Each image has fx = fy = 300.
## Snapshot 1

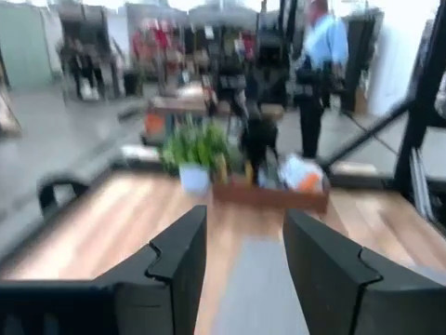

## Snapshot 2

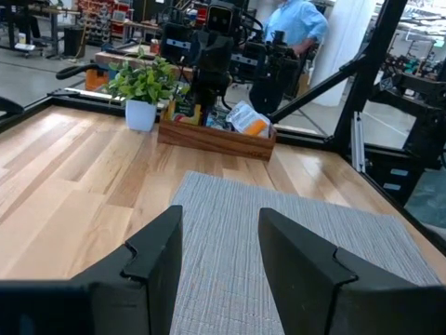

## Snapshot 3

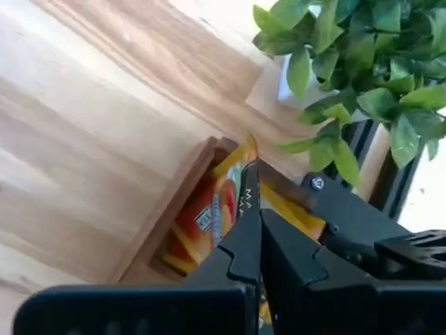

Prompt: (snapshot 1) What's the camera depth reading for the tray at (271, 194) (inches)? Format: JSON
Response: {"estimate_in": 24.8}

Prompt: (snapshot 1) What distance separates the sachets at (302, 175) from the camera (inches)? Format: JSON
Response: {"estimate_in": 25.3}

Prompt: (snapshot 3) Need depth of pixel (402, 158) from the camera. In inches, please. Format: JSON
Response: {"estimate_in": 5.5}

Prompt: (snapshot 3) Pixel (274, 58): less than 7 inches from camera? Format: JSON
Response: {"estimate": false}

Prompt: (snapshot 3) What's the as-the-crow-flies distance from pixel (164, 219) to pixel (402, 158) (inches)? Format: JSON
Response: {"estimate_in": 5.8}

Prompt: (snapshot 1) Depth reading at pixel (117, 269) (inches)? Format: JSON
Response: {"estimate_in": 2.5}

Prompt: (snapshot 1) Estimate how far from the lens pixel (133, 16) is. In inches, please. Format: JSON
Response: {"estimate_in": 186.9}

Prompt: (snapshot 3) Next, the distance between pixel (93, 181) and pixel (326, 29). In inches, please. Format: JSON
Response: {"estimate_in": 6.5}

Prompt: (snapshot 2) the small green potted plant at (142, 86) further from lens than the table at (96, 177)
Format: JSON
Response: {"estimate": true}

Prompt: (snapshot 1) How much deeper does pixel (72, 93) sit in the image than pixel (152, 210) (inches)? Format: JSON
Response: {"estimate_in": 186.4}

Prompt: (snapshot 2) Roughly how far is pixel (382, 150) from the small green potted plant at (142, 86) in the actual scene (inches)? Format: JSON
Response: {"estimate_in": 24.6}

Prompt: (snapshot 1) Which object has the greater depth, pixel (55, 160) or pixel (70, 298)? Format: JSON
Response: {"estimate": "pixel (55, 160)"}

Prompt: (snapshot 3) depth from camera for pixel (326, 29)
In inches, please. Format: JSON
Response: {"estimate_in": 5.2}

